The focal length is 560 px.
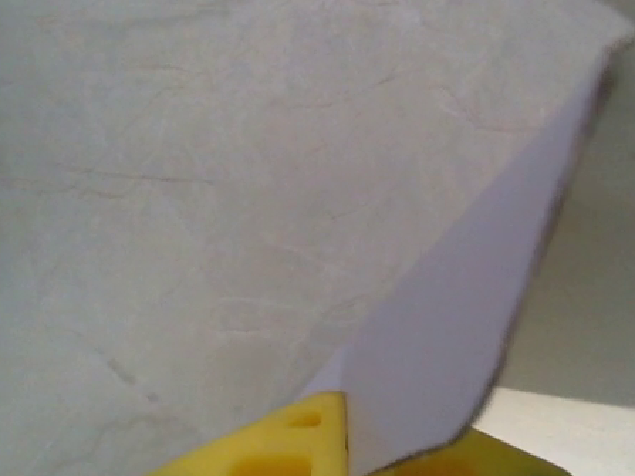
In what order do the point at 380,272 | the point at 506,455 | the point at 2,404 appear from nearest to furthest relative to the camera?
the point at 506,455
the point at 2,404
the point at 380,272

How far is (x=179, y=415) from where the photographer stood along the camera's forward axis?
0.166 metres

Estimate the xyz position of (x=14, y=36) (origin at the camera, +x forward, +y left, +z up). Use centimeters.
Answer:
(17.0, 9.2, 6.1)

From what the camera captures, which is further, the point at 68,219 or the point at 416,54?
the point at 416,54

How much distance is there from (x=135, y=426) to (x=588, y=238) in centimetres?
16.5

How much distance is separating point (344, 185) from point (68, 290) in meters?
0.089

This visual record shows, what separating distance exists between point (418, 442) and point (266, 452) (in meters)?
0.020

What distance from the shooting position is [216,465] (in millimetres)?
70

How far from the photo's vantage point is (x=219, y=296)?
172mm

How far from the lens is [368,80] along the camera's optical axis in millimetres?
192

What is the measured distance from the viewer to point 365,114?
190mm

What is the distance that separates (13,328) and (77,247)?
1.08 inches

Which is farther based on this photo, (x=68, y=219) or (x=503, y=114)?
(x=503, y=114)

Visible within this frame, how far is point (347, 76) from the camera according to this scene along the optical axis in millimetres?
191

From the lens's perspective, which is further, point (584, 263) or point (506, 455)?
point (584, 263)

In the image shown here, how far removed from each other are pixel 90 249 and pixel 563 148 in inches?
6.57

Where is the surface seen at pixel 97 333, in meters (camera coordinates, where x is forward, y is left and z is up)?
(0.164, 0.063, -0.027)

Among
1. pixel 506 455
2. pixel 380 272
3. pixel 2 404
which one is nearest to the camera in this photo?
pixel 506 455

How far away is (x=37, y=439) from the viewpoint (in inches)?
6.20

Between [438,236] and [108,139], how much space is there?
110mm

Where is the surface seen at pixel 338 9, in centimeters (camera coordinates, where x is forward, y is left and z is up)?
(19.3, -0.8, 8.1)

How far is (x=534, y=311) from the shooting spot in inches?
7.63

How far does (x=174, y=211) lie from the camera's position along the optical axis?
173 mm
